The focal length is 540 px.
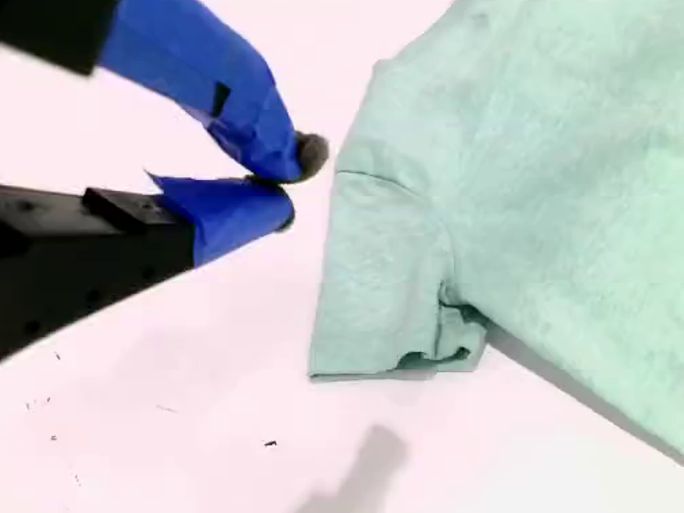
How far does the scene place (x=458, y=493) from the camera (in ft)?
0.49

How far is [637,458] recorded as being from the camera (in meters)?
0.13

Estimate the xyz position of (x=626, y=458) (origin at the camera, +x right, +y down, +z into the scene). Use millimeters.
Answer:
(69, 49, 133)

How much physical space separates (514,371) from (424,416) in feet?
0.10

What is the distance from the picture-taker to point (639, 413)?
0.13 meters

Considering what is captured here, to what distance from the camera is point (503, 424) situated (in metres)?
0.15

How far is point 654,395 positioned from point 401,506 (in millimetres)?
75

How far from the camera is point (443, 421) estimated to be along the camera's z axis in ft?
0.52

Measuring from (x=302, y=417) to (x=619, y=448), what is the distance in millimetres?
98

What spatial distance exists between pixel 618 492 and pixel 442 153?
0.348ft

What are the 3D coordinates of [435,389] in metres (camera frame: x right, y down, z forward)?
(0.028, 0.040, 0.164)

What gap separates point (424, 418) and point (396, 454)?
0.046ft

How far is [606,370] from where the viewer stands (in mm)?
136

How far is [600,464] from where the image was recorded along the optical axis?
0.443 ft

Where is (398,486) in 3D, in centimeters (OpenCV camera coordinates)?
(1.7, 6.9, 16.0)

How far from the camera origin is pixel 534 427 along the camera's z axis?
0.15 metres

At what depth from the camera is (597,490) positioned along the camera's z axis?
0.438 ft
